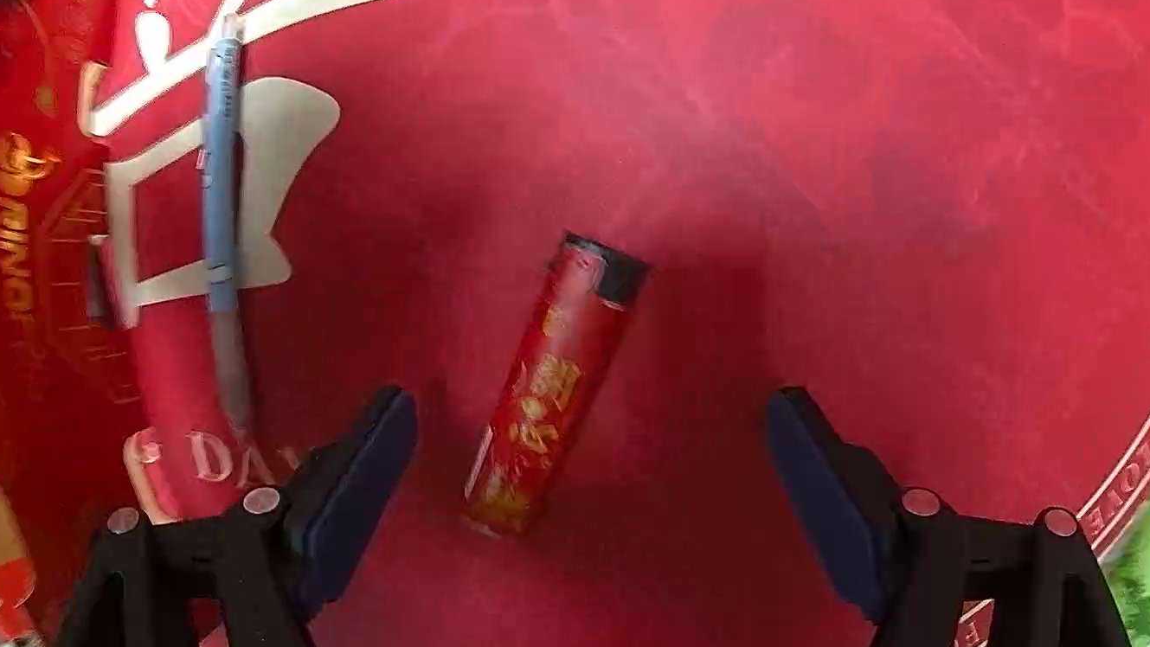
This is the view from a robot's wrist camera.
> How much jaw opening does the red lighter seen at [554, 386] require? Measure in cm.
About 2.2 cm
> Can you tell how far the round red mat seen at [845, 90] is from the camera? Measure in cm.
About 12.5 cm
